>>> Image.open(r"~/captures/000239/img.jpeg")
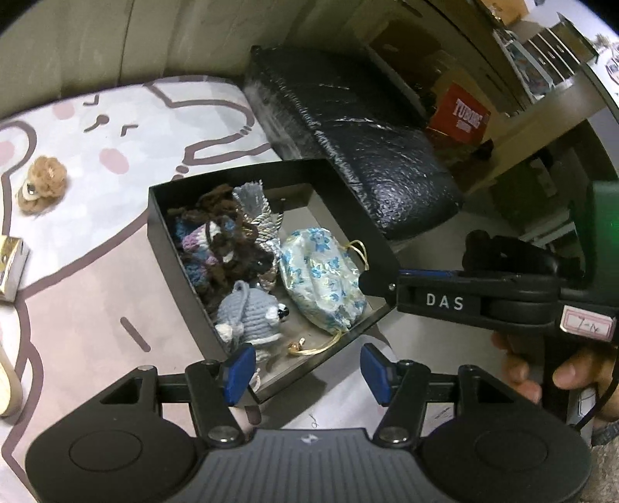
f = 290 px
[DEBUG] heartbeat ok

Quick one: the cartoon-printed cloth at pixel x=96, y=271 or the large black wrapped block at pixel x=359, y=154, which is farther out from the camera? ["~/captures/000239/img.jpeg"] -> large black wrapped block
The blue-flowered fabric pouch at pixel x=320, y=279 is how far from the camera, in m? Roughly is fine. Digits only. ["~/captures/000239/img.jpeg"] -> 0.27
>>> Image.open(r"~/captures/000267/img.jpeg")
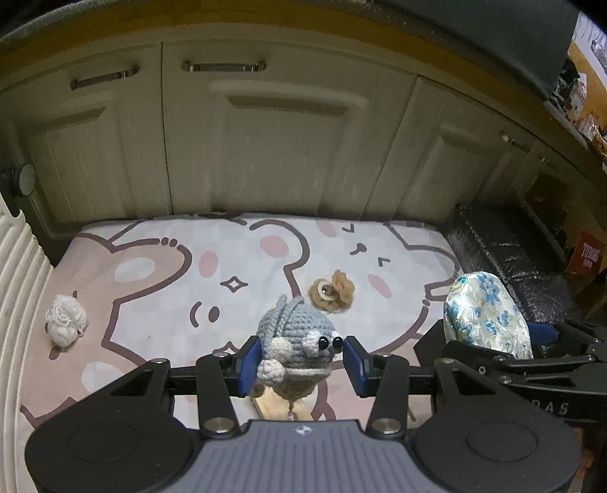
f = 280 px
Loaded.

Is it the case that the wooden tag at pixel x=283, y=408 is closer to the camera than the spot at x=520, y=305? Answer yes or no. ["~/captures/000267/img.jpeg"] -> Yes
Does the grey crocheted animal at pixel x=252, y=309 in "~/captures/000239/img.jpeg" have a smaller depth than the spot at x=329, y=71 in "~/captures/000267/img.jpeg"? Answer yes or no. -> Yes
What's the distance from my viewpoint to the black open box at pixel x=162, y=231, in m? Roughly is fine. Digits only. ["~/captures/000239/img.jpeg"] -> 0.18
